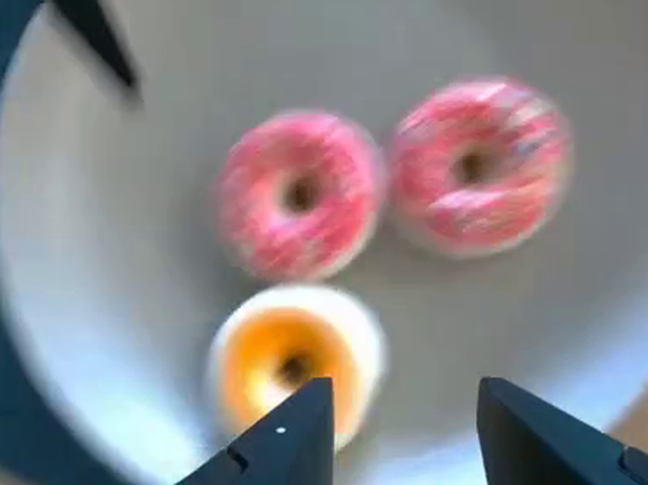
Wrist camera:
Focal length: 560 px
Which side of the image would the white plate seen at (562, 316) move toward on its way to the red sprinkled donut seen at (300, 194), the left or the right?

left

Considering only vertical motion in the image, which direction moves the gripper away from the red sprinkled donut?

down

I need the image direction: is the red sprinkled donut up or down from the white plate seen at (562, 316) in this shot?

up

